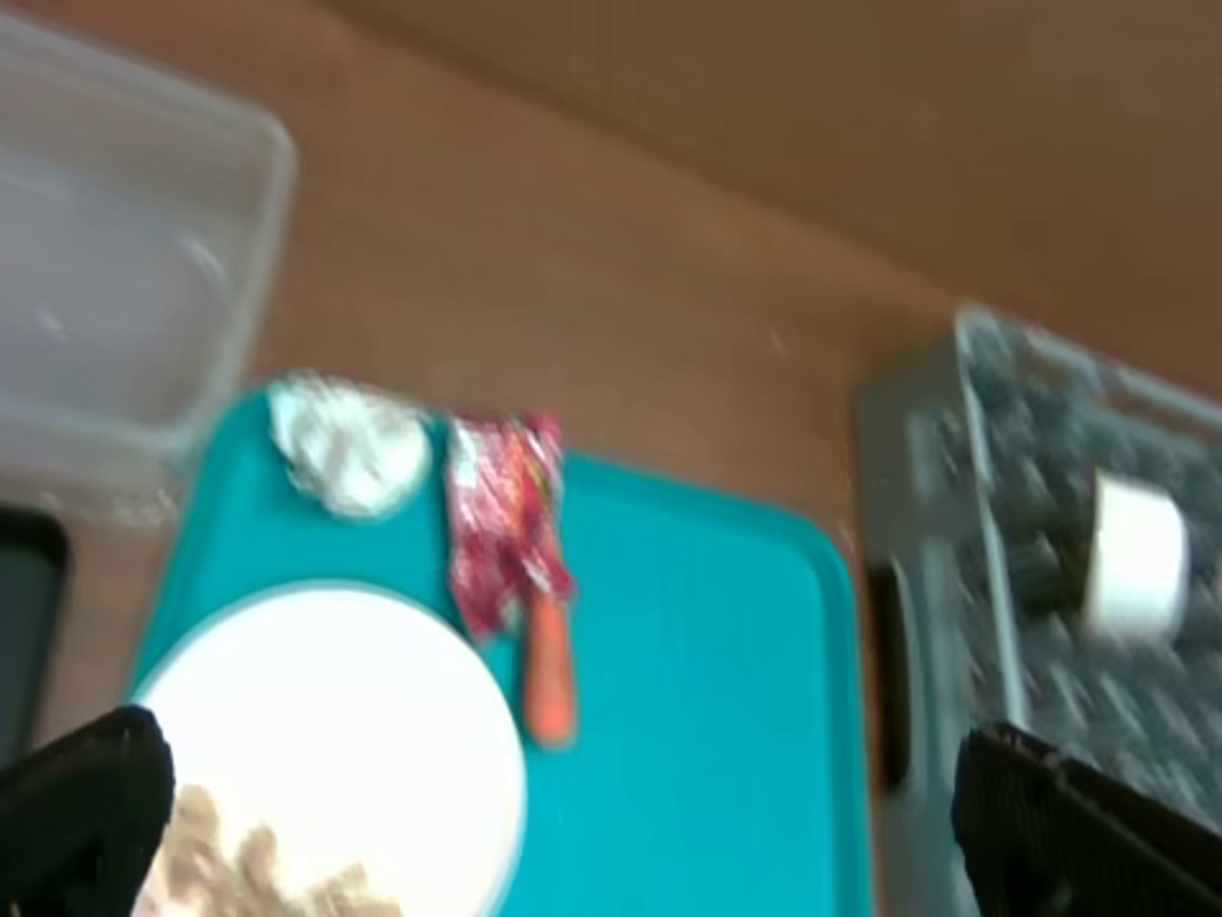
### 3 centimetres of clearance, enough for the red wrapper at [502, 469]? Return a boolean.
false

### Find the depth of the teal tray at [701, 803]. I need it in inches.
It's 18.5 inches away.

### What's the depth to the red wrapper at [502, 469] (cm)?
The depth is 46.8 centimetres.

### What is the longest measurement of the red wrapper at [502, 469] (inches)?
4.6 inches.

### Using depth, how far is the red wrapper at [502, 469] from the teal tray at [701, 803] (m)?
Looks like 0.222 metres.

